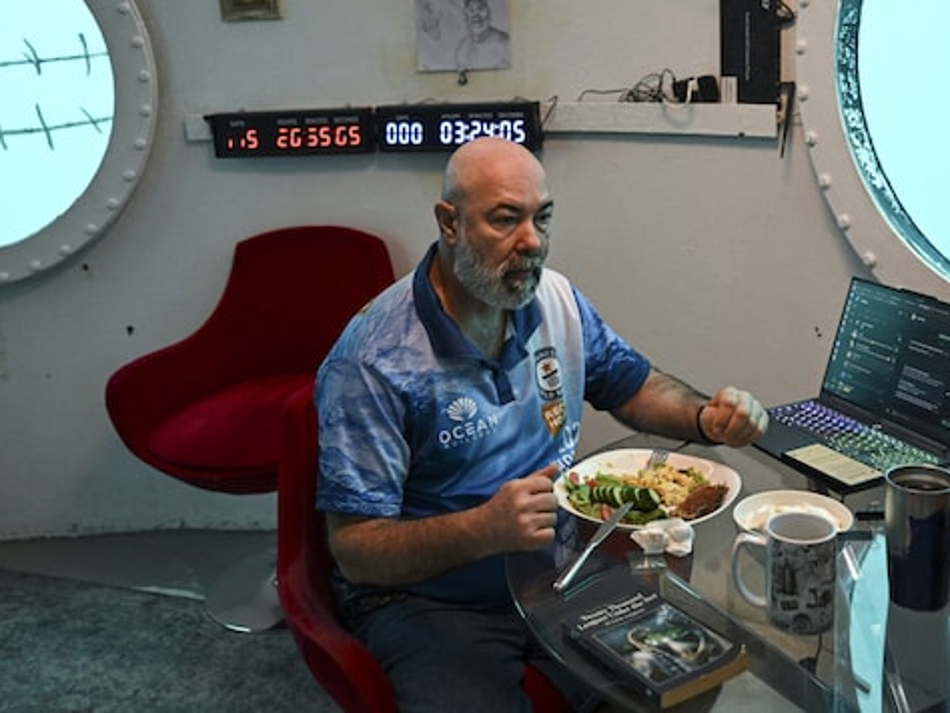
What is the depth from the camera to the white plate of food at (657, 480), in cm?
169.2
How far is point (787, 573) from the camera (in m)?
1.338
